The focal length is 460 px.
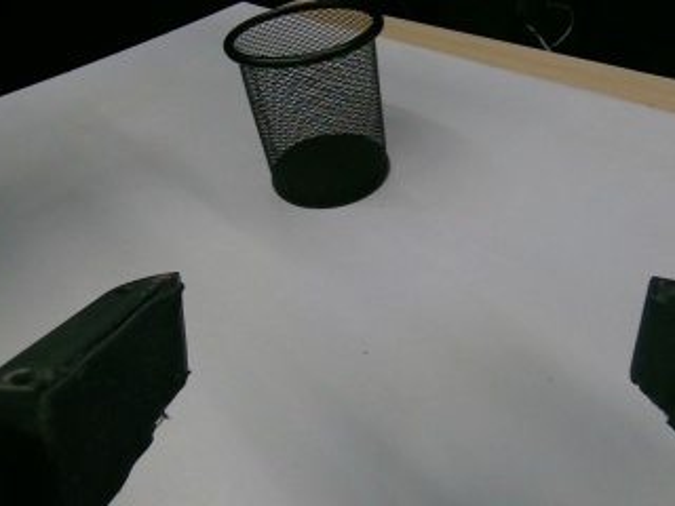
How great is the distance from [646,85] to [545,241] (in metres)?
0.24

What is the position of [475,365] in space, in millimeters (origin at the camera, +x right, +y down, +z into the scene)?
(62, 51, 203)

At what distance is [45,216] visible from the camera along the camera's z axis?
1.116 ft

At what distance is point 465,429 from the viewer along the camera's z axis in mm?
185

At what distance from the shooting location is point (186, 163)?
0.36 meters

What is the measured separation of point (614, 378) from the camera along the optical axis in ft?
0.62

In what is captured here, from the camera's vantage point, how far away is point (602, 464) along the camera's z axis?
16.6 cm

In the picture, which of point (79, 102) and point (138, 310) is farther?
point (79, 102)

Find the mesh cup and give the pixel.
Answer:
(319, 108)

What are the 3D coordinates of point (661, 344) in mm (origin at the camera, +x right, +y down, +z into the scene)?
(52, 15, 71)

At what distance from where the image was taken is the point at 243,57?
0.24 meters

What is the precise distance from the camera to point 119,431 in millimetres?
71

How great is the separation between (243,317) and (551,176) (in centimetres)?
20.8

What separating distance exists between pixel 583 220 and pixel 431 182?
9.5cm

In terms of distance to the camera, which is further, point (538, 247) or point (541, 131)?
point (541, 131)

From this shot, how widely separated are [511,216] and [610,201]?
60mm

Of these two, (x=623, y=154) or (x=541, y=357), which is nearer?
(x=541, y=357)

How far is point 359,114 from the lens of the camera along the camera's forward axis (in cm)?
26.9
